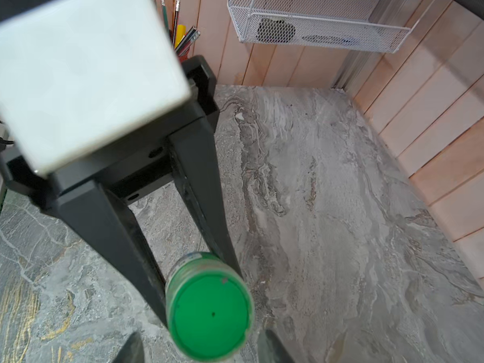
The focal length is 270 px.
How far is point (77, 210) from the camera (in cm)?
10.8
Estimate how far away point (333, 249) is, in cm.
42.0
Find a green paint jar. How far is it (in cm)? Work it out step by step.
Position in the image: (210, 304)
Endpoints: (166, 307), (253, 307)
Size in pixels = 253 − 166 = 87 px
Actual size ≈ 3.2 cm
Distance from the camera = focal length × actual size ÷ size in pixels = 270 × 3.2 ÷ 87 = 9.9 cm
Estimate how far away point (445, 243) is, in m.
0.457
